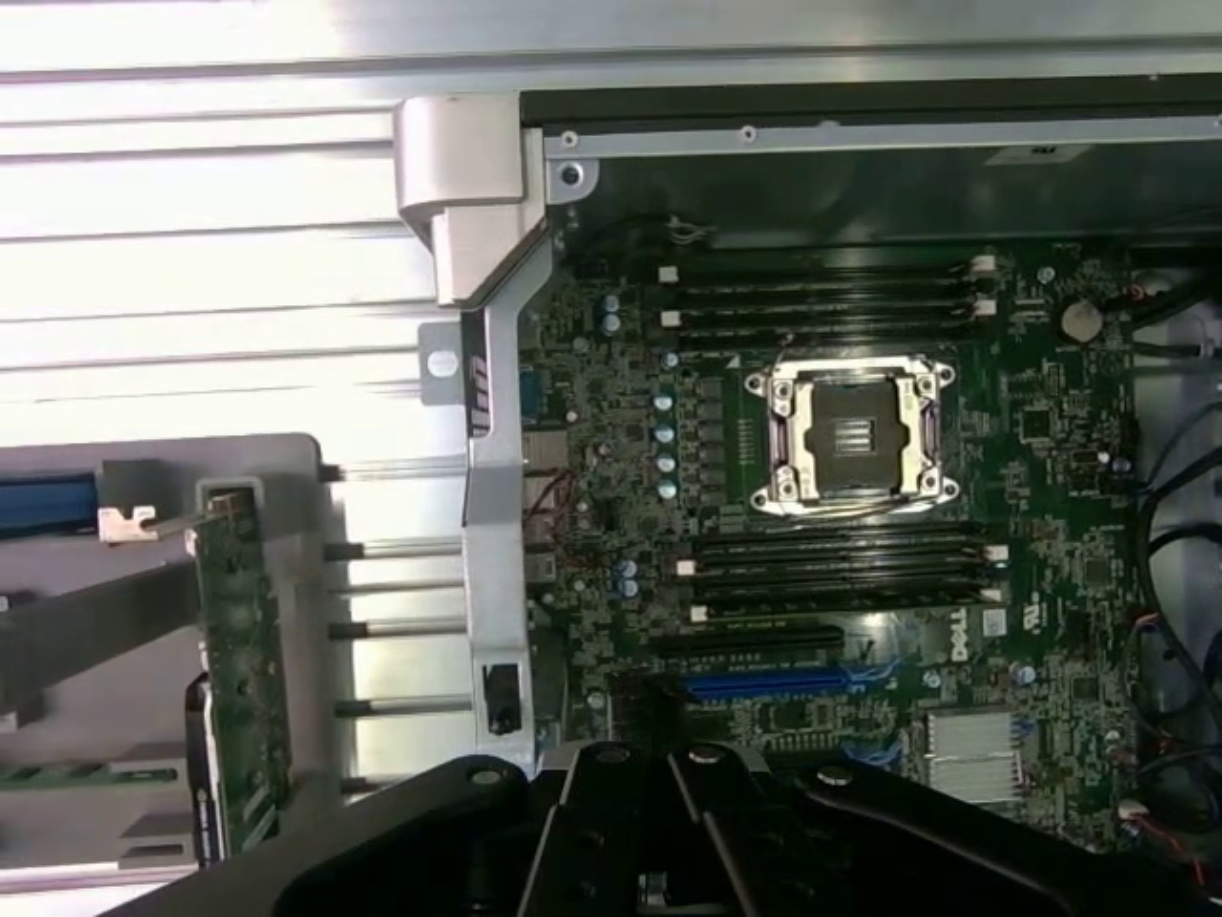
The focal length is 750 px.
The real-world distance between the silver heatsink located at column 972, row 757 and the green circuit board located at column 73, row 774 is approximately forty-three centimetres.
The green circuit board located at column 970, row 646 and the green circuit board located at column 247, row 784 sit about thirty-four centimetres from each other.
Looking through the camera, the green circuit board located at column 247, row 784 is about thirty-one centimetres away.
